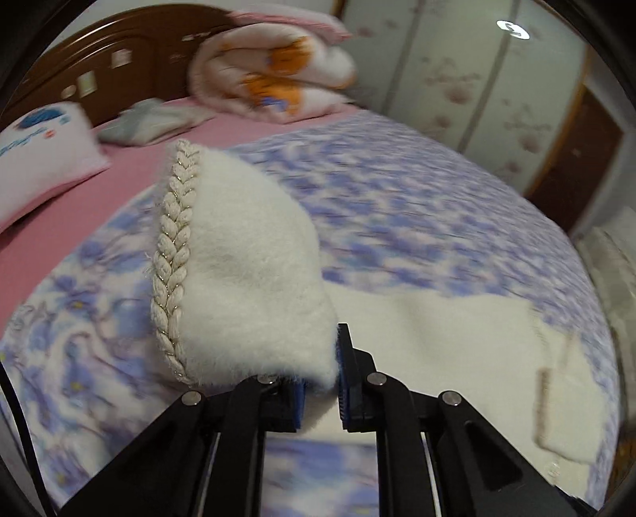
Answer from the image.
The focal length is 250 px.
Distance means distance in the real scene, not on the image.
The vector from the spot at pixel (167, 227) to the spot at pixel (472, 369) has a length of 310 mm.
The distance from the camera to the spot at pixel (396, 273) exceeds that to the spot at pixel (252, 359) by 251 mm.
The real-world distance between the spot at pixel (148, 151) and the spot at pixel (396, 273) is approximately 602 mm.
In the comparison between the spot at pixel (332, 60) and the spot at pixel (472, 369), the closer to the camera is the spot at pixel (472, 369).
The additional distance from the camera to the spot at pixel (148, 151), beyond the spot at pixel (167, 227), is 354 mm.
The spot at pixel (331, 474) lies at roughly 149 mm from the camera.
